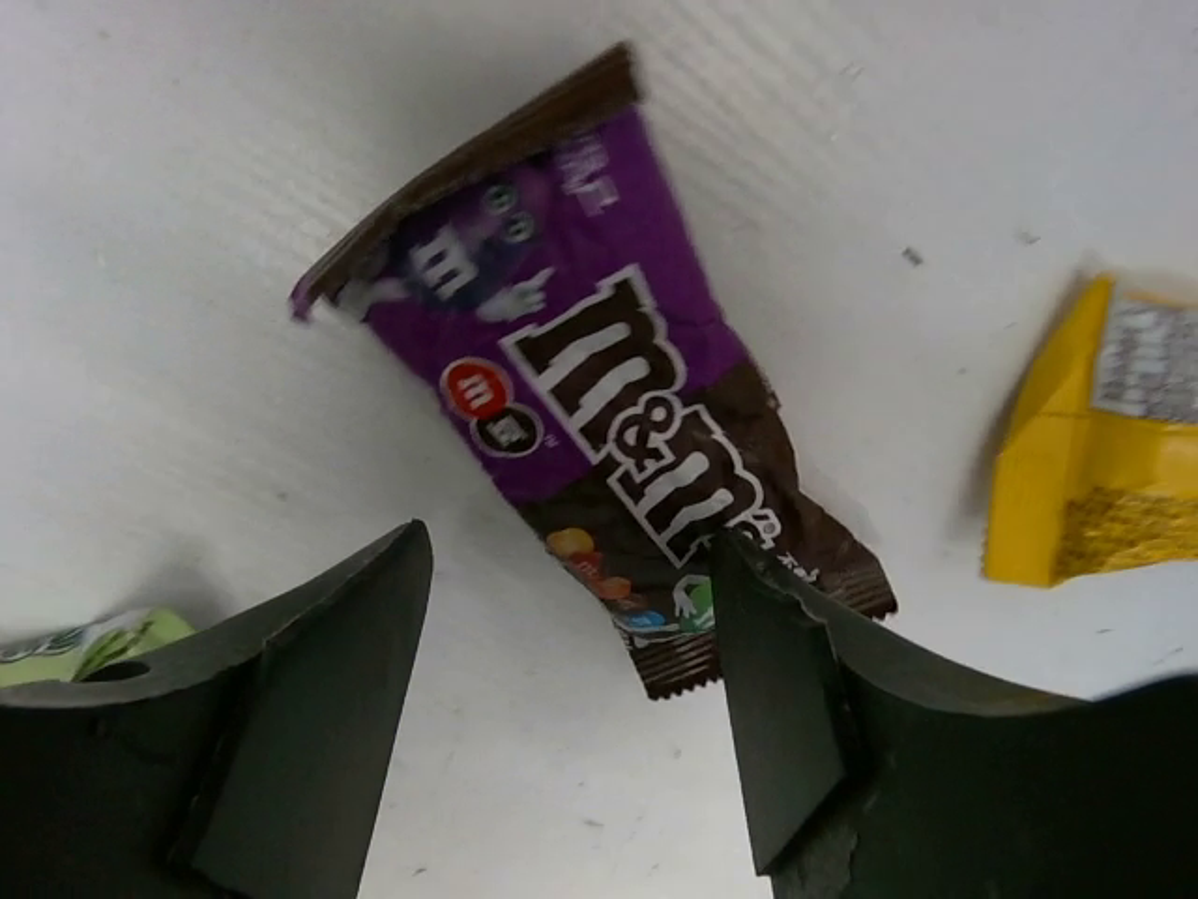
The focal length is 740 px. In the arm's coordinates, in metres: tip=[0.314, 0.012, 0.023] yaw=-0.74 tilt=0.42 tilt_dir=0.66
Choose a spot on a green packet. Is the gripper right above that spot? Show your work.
Green packet: at (57, 650)
Where the gripper would land: (568, 542)
Gap right in the picture ≈ -0.115 m
Gap up in the picture ≈ -0.030 m
Picture right, in the arm's axes = (cos(yaw), sin(yaw)) = (cos(-0.74), sin(-0.74)) = (0.738, -0.674)
Picture up, in the arm's axes = (-sin(yaw), cos(yaw)) = (0.674, 0.738)
Move = gap right × picture right + gap up × picture up = -0.115 × (0.738, -0.674) + (-0.030) × (0.674, 0.738) = (-0.105, 0.055) m
Target = tip + move = (0.314, 0.012) + (-0.105, 0.055) = (0.209, 0.067) m
Distance to move = √((-0.105)² + 0.055²) = 0.119 m
Lined up (within 0.02 m)? 0.119 ≥ 0.02, so no
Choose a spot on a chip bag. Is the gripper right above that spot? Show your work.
Chip bag: at (1095, 476)
Where the gripper would land: (568, 542)
Gap right in the picture ≈ 0.101 m
Gap up in the picture ≈ 0.017 m
Picture right, in the arm's axes = (cos(yaw), sin(yaw)) = (cos(-0.74), sin(-0.74)) = (0.738, -0.674)
Picture up, in the arm's axes = (-sin(yaw), cos(yaw)) = (0.674, 0.738)
Move = gap right × picture right + gap up × picture up = 0.101 × (0.738, -0.674) + 0.017 × (0.674, 0.738) = (0.086, -0.056) m
Target = tip + move = (0.314, 0.012) + (0.086, -0.056) = (0.400, -0.044) m
Distance to move = √(0.086² + (-0.056)²) = 0.103 m
Lined up (within 0.02 m)? 0.103 ≥ 0.02, so no
